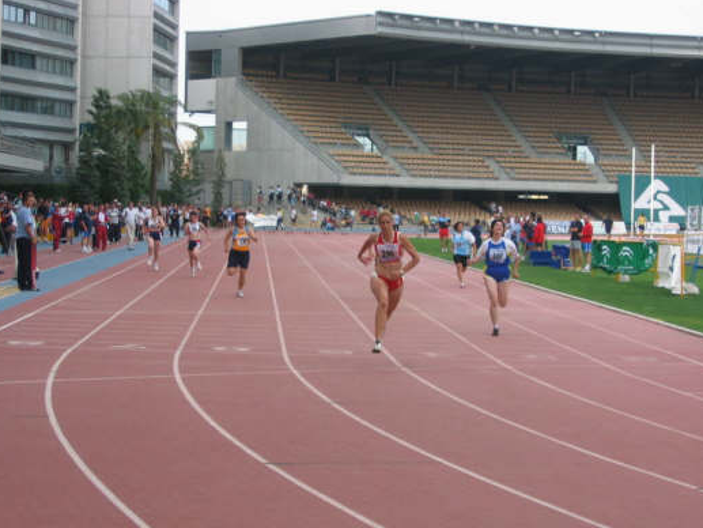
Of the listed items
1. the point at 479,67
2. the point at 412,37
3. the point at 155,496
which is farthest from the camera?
the point at 479,67

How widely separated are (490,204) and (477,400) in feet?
186

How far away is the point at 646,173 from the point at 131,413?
197 ft

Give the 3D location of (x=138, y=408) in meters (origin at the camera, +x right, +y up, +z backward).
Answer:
(-1.98, -1.34, -8.88)

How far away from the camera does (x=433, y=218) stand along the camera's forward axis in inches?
2449

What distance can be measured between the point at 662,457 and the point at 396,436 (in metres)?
2.14

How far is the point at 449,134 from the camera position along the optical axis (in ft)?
220

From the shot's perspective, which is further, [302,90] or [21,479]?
[302,90]

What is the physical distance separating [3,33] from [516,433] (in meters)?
61.6

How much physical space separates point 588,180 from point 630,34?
9.74 metres

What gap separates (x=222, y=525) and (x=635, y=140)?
66906 mm

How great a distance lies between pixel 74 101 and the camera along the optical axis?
67185 millimetres

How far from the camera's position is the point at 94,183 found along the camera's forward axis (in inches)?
2083

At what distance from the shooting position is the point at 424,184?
62278 millimetres

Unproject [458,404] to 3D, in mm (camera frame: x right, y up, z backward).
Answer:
(1064, -1394, -9465)

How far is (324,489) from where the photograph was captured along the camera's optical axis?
251 inches

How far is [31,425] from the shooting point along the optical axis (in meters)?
8.10

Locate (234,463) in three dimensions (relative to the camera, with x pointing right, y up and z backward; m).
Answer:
(-0.86, -1.46, -7.00)

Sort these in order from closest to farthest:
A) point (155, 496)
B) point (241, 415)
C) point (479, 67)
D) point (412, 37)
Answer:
1. point (155, 496)
2. point (241, 415)
3. point (412, 37)
4. point (479, 67)

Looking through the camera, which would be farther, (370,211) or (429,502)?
(370,211)

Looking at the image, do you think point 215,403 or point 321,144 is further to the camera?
point 321,144

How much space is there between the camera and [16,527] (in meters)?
5.46

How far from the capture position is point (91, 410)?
28.7ft
